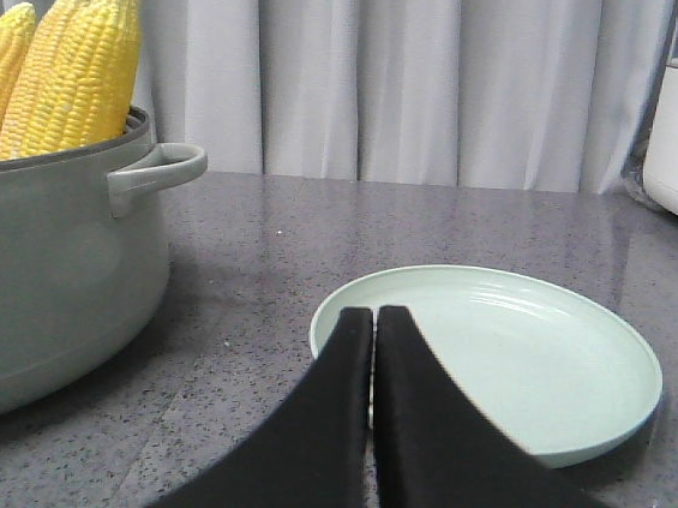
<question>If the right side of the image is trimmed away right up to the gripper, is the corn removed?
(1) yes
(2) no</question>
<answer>2</answer>
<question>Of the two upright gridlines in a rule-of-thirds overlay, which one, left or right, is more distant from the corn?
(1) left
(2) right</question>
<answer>2</answer>
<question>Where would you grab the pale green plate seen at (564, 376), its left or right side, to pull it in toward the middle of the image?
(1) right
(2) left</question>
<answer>2</answer>
